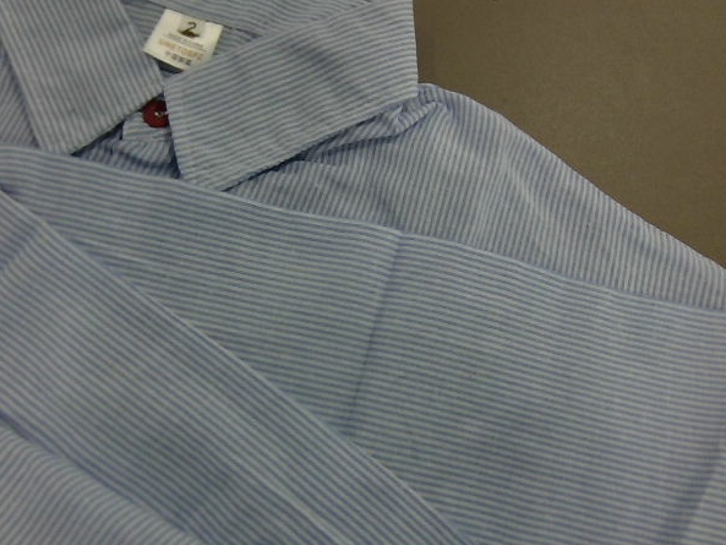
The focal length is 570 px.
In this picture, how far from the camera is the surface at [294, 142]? approx. 8.7 in
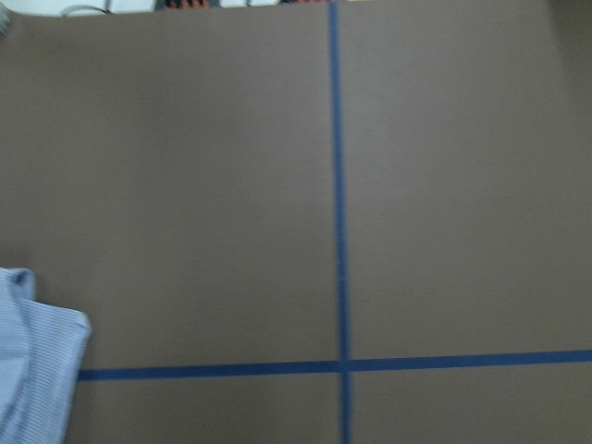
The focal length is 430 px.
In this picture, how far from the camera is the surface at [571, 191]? approx. 16.5 in
